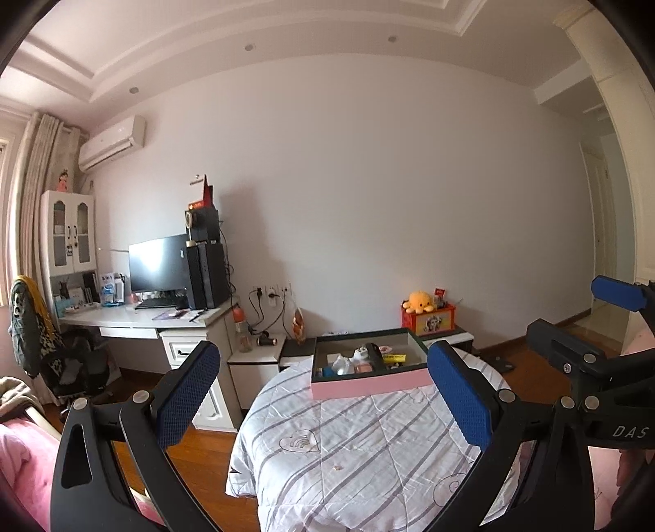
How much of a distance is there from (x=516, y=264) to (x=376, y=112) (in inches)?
64.33

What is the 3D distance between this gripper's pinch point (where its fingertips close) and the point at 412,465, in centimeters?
31.5

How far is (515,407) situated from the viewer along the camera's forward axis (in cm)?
5.5

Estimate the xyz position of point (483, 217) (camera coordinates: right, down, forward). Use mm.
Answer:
(1233, -395, 1604)

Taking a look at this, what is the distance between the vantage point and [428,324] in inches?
57.12

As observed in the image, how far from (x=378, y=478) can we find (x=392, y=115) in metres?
1.964

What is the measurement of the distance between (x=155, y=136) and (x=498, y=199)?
2.841 metres

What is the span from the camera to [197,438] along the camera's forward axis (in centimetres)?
110.3

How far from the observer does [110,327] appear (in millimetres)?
1094

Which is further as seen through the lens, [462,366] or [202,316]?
[202,316]

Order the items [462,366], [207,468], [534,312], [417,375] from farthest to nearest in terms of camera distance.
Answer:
[534,312]
[207,468]
[417,375]
[462,366]

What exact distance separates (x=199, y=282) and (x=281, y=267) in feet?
1.771

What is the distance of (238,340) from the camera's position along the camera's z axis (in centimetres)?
140.2

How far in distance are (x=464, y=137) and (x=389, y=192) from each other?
848mm

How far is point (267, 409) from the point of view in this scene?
456mm

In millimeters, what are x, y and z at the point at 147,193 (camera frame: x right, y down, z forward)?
(-1368, -594, 1583)

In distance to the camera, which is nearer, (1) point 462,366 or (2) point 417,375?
(1) point 462,366

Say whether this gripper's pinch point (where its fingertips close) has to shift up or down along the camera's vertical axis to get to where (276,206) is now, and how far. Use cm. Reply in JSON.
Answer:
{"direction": "up", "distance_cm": 44.3}

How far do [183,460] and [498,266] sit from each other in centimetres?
247.9

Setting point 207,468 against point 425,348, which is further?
point 207,468

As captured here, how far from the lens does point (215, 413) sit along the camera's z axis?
1168 mm

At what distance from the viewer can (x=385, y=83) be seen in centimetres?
151.8

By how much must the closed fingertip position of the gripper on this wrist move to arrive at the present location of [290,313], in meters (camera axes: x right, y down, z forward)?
(-0.203, 0.257, 1.515)

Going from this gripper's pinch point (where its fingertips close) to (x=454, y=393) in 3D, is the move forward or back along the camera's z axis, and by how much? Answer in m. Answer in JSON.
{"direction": "back", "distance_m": 0.050}

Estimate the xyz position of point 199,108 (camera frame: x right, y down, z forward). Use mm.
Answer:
(-965, -1269, 1528)

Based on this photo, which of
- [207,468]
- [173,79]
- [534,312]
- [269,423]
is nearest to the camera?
[269,423]

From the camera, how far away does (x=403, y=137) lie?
5.115 feet
